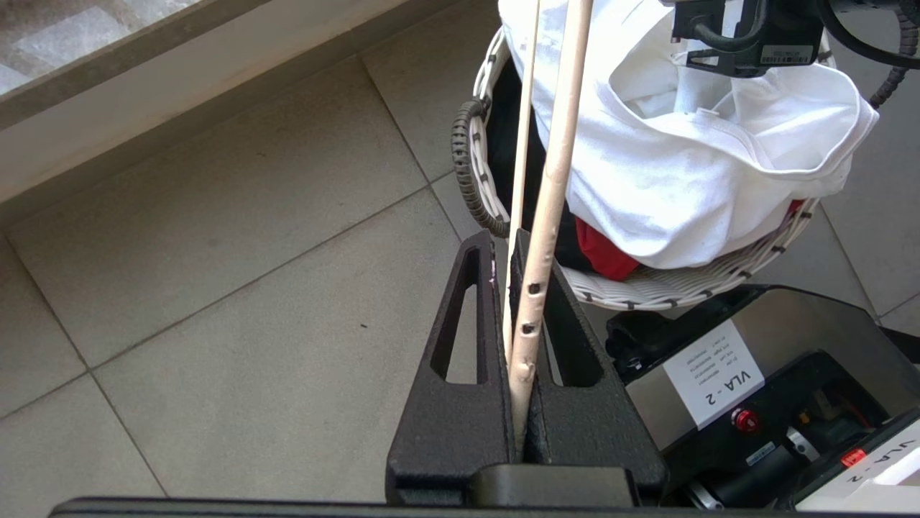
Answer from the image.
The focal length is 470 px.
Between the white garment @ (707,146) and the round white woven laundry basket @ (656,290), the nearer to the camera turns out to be the white garment.
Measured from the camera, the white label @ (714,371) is 57.4 cm away.
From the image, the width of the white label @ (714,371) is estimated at 10.4 cm.
